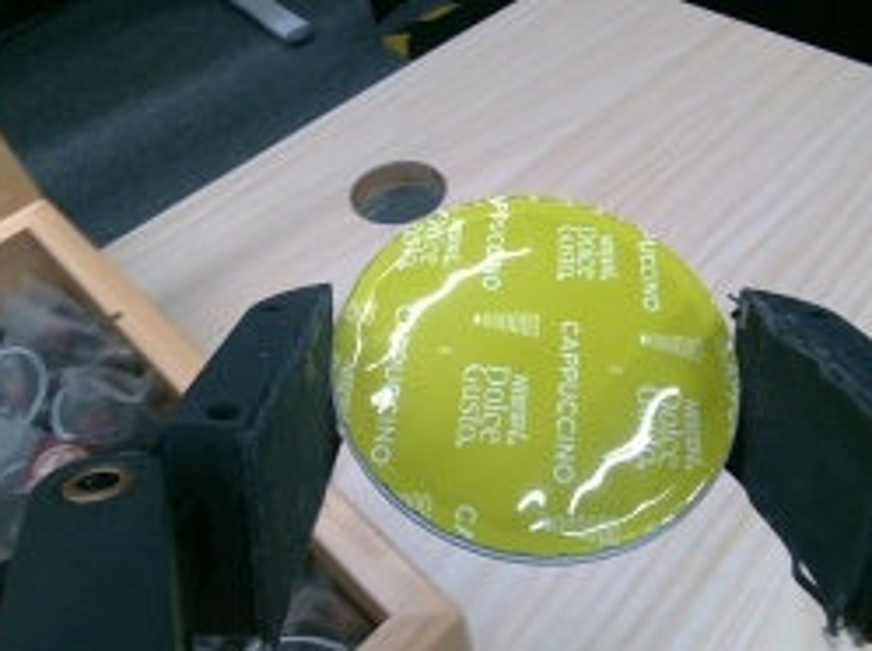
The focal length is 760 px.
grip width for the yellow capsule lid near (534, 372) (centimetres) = 5
